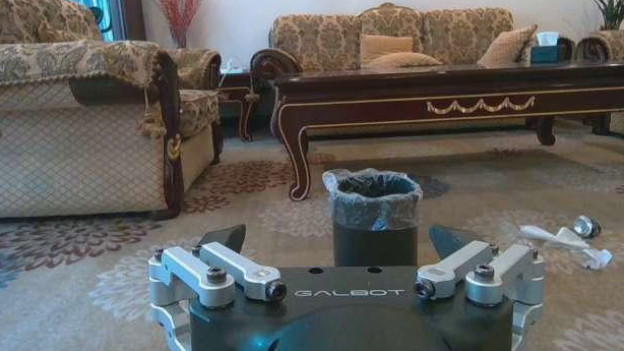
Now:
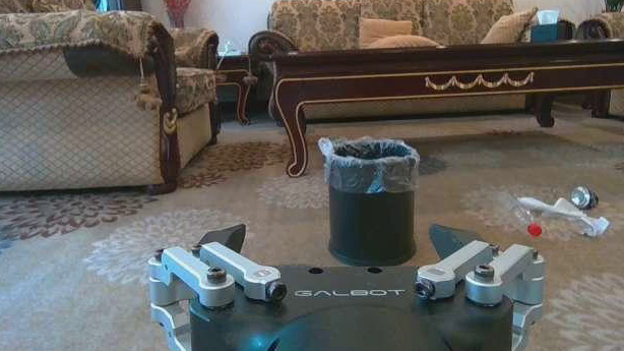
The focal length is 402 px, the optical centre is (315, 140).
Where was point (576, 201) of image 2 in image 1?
[579, 230]
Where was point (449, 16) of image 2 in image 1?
[449, 32]
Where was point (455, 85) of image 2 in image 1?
[457, 110]
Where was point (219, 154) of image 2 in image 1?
[221, 174]
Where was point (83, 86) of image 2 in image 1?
[89, 114]
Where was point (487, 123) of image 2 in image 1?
[488, 141]
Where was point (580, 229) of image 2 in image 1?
[583, 261]
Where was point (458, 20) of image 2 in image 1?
[459, 36]
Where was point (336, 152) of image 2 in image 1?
[340, 186]
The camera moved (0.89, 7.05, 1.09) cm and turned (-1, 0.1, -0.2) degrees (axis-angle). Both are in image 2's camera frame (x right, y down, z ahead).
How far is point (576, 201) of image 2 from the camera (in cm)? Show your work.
Match in image 1: (579, 230)
Lens distortion: small
Corrected for the turn = (579, 230) rotated by (1, -0.1, 0.2) degrees = (577, 223)
Disparity in y = 223 - 201 = 22 px
Pixels from centre = 223 - 140 = 83 px
Depth = (focal length · move down - pixels from centre · move ahead) / disparity = (402 · 7.05 - 83 · 1.09) / 22 = (2834.1 - 90.47) / 22 = 2743.63 / 22 = 124.7 cm
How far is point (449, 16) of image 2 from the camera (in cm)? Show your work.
Match in image 1: (449, 32)
Lens distortion: small
Corrected for the turn = (449, 32) rotated by (1, -0.1, 0.2) degrees = (449, 25)
Disparity in y = 25 - 16 = 9 px, too small to triangulate
Estimated depth ≈ 335.9 cm
